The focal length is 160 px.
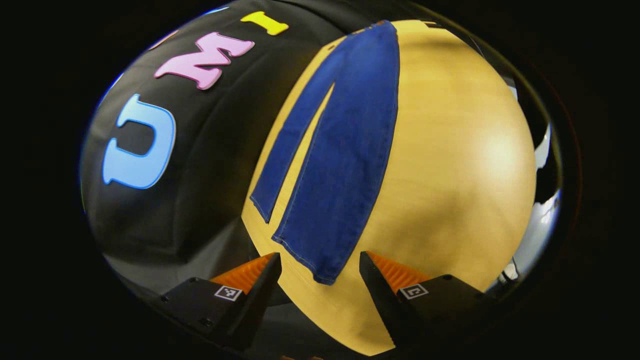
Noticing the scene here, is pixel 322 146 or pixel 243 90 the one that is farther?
pixel 243 90

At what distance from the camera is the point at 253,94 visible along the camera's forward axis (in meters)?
0.489

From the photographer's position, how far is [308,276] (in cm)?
24.6

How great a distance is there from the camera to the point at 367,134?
228 millimetres

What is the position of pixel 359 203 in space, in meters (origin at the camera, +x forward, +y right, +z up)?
(0.211, 0.055, -0.033)

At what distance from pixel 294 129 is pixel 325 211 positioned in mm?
292

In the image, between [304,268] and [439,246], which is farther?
[304,268]

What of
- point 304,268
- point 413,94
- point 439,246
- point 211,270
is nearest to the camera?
point 439,246

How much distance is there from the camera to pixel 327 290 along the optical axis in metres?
0.206

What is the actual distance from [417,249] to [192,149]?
614 millimetres

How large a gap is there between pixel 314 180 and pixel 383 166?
138mm

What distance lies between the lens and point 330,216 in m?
0.243

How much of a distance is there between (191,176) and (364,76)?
588 mm

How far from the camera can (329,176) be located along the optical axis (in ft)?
0.877

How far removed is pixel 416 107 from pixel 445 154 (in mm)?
91

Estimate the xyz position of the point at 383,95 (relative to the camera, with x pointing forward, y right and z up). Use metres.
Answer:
(0.219, 0.108, 0.167)

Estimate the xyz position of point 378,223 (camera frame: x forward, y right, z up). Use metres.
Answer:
(0.185, 0.074, -0.058)

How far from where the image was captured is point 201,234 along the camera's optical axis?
0.447 metres

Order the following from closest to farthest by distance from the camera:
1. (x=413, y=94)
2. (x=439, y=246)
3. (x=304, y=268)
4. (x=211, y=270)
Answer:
(x=439, y=246), (x=413, y=94), (x=304, y=268), (x=211, y=270)

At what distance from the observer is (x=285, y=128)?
473mm

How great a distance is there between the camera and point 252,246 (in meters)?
0.555

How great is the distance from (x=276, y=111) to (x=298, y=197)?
1.534 feet

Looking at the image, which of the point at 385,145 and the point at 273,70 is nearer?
the point at 385,145
